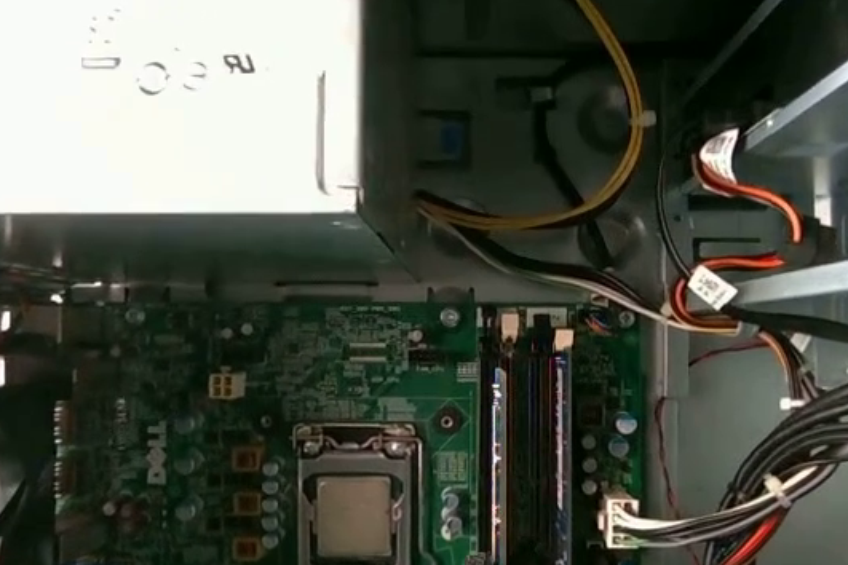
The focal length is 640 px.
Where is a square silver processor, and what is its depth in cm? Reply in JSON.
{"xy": [353, 505], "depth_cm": 25.5}
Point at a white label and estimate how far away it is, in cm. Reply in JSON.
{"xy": [708, 284], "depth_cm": 19.3}
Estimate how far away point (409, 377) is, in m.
0.262
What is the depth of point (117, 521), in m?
0.260
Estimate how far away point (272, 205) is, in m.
0.121
